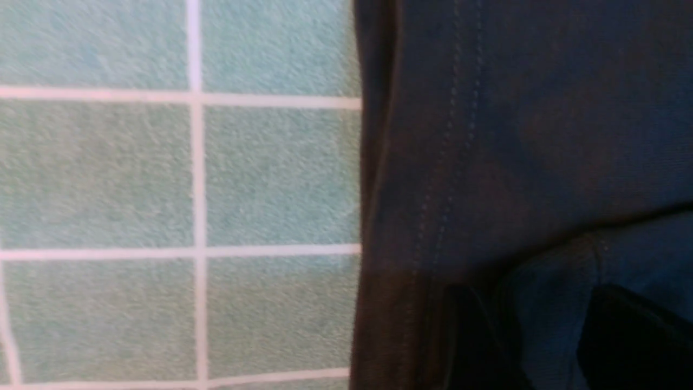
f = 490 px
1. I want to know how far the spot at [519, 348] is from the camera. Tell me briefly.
Its depth is about 0.132 m.
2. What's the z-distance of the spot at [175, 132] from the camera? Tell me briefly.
The spot at [175, 132] sits about 0.114 m away.
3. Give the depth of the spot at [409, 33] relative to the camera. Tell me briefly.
Estimated at 0.111 m.
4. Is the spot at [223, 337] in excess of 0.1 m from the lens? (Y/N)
Y
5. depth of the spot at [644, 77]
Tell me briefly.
Roughly 0.123 m from the viewpoint.
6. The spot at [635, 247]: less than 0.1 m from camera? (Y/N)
N
